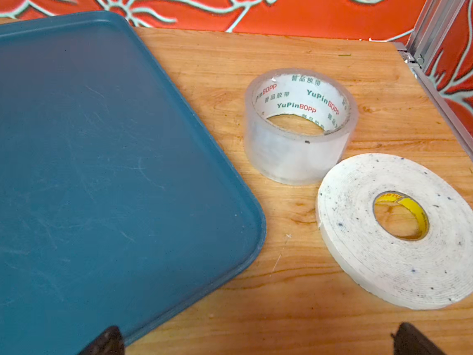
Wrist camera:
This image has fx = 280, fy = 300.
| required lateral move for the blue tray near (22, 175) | Left |
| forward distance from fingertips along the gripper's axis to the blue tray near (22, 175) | 4.9 inches |
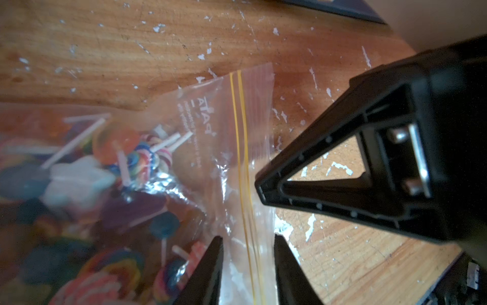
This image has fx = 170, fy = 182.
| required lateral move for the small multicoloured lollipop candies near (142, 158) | Left |
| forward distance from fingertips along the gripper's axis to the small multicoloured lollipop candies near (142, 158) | 0.9 inches |
